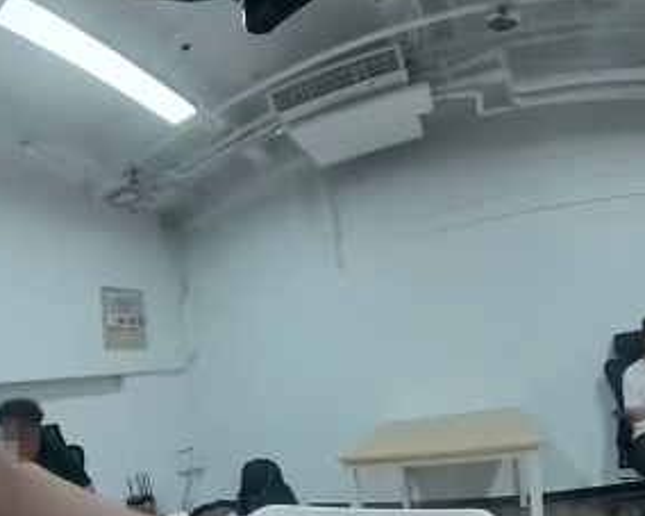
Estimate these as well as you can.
Q1. From where this photo was taken, how far away is the small notice at column 119, row 321? [feet] Answer in a sentence.
A1. The small notice at column 119, row 321 is at a depth of 9.6 ft.

Q2. Point column 409, row 319 and point column 294, row 255: distance? [feet] Answer in a sentence.
A2. The distance from point column 409, row 319 to point column 294, row 255 is 3.8 ft.

Q3. What's the distance between the small notice at column 119, row 321 and point column 135, row 485? [feet] Answer in a sentence.
A3. The Euclidean distance from the small notice at column 119, row 321 to point column 135, row 485 measures 4.7 ft.

Q4. How long would a straight line from point column 103, row 189 to point column 350, row 310 be? [feet] Answer in a sentence.
A4. The distance separating point column 103, row 189 and point column 350, row 310 is roughly 7.7 ft.

Q5. Estimate depth: point column 135, row 485. [feet] Answer in a sentence.
A5. Along the camera's viewing axis, point column 135, row 485 is 8.0 ft out.

Q6. Find the distance between point column 409, row 319 and the camera. [feet] Answer in a sentence.
A6. The photo places point column 409, row 319 at a depth of 8.2 ft.

